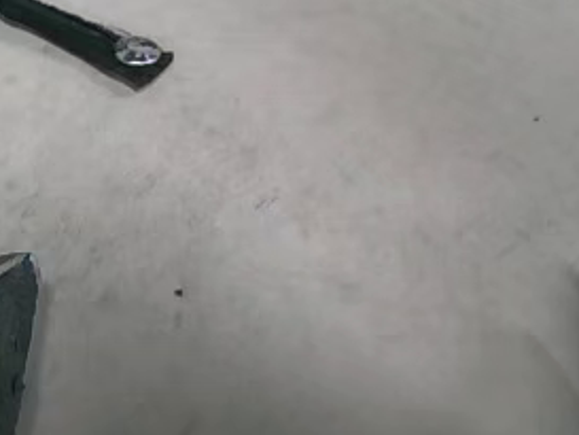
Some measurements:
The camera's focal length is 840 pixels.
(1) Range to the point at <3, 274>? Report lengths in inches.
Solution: 3.5 in
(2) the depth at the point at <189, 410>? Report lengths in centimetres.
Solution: 10.1 cm
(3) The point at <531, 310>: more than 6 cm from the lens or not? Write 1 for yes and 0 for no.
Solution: 1
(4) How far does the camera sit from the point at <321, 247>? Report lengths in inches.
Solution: 4.6 in
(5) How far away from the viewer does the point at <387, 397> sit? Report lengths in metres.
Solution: 0.103 m
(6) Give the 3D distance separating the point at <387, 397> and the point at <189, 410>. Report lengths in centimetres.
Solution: 2.4 cm
